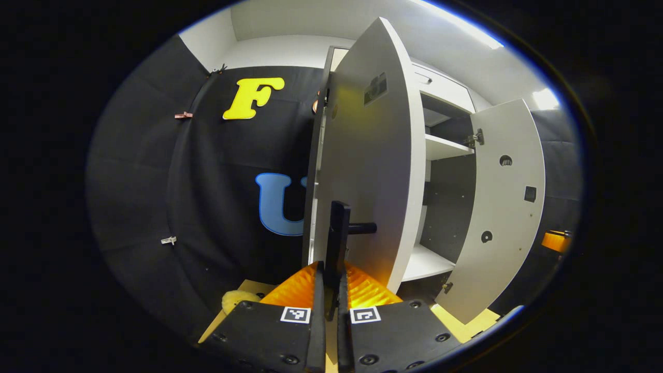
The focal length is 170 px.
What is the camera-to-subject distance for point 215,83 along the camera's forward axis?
58.2 cm

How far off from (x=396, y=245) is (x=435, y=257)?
2.023 feet

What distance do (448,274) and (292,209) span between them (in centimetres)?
72.2

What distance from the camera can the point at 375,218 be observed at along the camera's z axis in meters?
0.137

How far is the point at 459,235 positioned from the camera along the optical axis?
43.7 cm

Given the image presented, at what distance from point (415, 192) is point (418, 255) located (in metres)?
0.632

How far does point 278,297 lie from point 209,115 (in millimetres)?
940

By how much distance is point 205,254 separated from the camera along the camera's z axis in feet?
2.128

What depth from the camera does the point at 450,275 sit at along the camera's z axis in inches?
15.86

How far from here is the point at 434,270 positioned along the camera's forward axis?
1.357 feet

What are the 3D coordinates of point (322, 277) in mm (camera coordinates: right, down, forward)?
(-6, 74, 107)

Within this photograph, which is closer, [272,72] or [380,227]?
[380,227]

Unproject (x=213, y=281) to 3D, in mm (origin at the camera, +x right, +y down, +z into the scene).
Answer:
(-716, 630, 665)

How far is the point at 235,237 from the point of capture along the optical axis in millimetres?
686

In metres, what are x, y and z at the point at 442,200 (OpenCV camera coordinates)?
(0.463, 0.053, 0.580)

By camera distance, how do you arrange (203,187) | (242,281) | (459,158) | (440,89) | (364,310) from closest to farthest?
(364,310) < (440,89) < (459,158) < (203,187) < (242,281)

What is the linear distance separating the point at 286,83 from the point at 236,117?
332 millimetres

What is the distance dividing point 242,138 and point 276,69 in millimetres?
520

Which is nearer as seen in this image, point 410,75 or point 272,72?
point 410,75

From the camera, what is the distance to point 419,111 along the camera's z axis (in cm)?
10.0

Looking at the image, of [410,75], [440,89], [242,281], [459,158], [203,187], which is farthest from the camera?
[242,281]

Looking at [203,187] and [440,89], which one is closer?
[440,89]

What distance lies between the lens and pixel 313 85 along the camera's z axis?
2.365 ft
